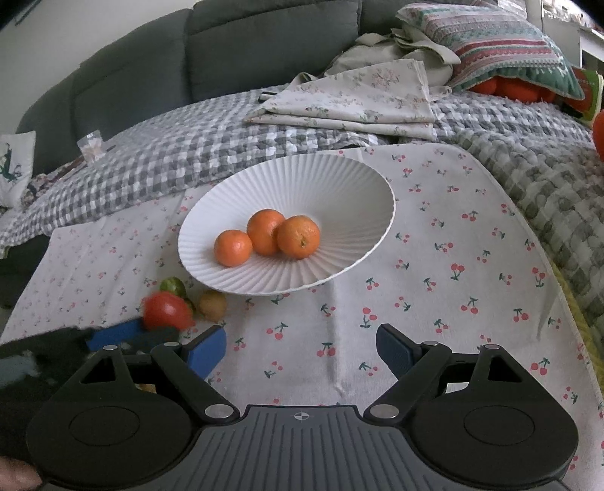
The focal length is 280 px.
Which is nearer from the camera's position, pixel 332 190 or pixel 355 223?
pixel 355 223

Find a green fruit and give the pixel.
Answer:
(173, 286)

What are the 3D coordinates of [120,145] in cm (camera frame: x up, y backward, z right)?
(32.8, -62.6, -51.7)

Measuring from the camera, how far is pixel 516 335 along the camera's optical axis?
16.0 centimetres

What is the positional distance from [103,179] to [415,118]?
1.889ft

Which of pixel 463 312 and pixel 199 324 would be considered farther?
pixel 199 324

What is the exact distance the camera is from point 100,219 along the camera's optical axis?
44.1 cm

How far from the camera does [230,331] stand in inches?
8.97

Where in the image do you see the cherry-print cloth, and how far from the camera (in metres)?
(434, 287), 0.215 metres

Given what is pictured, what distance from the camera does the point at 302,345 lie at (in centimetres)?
20.6

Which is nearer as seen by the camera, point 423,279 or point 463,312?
point 463,312

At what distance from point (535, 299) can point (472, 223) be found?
0.10 metres

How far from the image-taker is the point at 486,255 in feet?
0.70

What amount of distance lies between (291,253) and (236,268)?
52 millimetres

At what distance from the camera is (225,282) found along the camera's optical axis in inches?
8.58

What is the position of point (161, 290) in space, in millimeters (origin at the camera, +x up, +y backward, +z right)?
(-28, -244, -135)

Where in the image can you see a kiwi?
(212, 303)

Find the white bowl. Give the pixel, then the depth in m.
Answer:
(339, 181), 0.306 m

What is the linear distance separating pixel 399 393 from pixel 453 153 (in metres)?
0.35

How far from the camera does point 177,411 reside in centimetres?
5.3

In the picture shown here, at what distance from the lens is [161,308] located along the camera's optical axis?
0.621ft
